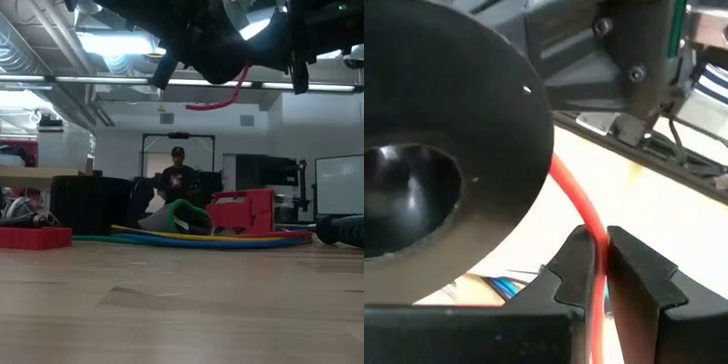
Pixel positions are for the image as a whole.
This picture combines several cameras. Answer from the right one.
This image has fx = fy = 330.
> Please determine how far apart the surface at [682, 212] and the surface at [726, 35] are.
14.3 in
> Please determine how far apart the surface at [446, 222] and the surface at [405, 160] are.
0.7 in
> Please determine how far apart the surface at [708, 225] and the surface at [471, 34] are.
17.3 in
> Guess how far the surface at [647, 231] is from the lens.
15.3 in
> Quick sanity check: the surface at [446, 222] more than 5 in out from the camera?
no
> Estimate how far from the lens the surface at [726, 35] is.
3.9 in
